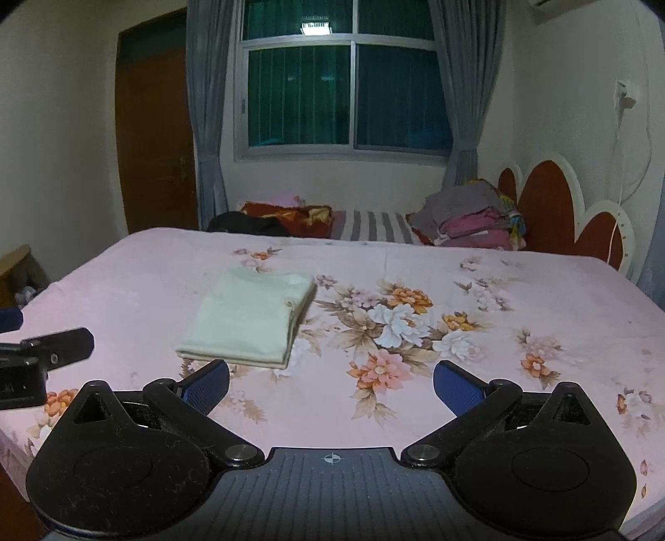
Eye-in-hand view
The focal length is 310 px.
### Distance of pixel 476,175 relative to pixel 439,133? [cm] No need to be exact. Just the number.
42

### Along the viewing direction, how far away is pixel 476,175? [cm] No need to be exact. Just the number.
201

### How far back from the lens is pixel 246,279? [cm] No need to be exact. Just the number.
62

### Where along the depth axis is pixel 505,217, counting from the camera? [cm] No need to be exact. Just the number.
152

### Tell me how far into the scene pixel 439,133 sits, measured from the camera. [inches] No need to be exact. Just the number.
79

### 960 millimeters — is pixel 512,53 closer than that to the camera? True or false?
false

